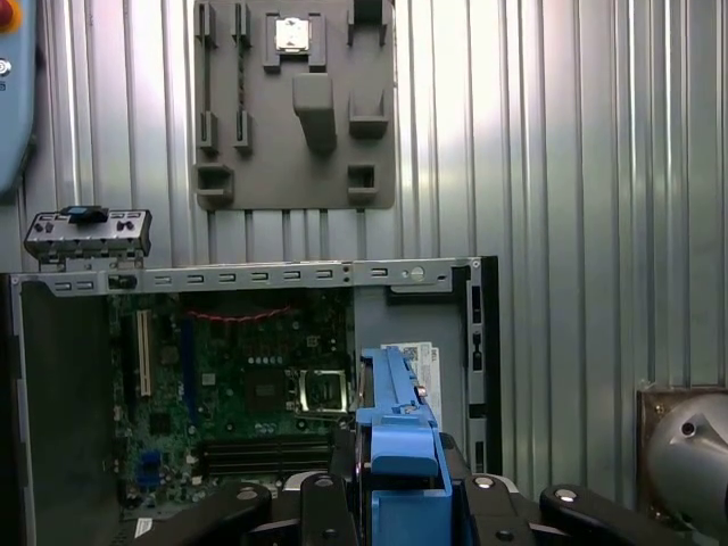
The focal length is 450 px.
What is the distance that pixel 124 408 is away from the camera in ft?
1.512

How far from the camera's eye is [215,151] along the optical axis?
0.455 meters

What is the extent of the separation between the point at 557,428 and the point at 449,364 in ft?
0.803

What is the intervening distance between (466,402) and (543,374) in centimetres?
20.5

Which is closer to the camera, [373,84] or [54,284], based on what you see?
[54,284]

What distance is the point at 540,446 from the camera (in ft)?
1.604

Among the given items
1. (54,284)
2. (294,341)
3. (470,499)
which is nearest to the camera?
(470,499)

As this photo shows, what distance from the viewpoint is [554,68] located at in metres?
0.484

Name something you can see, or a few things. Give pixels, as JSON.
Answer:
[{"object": "grey fixture plate", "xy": [294, 114]}]

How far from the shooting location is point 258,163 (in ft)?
1.522

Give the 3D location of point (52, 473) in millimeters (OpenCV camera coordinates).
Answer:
(-239, 149, 344)

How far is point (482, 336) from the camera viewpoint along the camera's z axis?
1.036ft

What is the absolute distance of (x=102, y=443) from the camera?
446 mm

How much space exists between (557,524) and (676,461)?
1.529ft

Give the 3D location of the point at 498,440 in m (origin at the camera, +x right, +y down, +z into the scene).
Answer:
(0.097, 0.113, 0.318)

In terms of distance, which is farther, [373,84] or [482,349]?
[373,84]

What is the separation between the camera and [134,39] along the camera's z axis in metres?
0.466

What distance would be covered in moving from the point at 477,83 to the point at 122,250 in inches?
15.19
